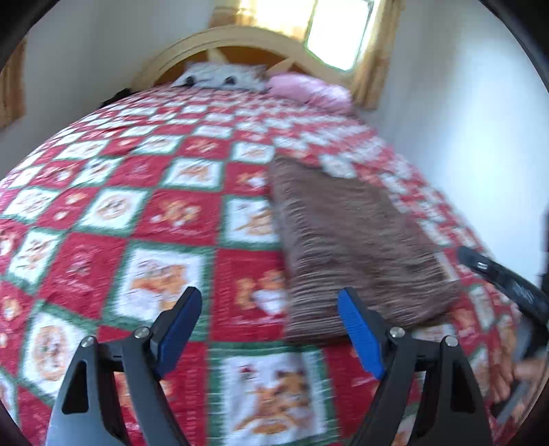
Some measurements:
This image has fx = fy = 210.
Point to a pink pillow.
(308,89)
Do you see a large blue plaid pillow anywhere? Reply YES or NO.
NO
